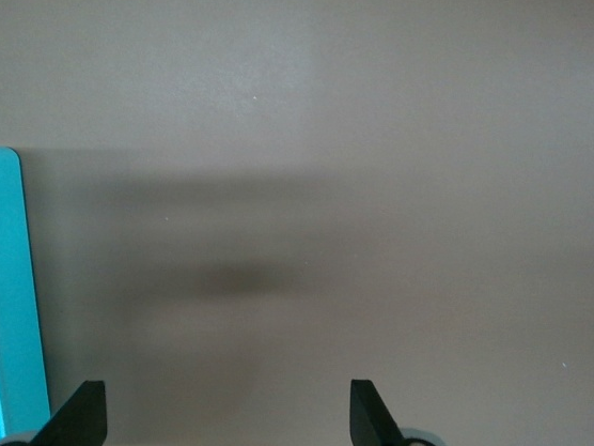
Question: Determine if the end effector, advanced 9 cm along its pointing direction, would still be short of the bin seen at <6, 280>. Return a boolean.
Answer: True

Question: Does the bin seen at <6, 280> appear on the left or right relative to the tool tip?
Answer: The answer is left.

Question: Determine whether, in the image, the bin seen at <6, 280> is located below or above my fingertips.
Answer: The bin seen at <6, 280> appears above the fingertips in the image.

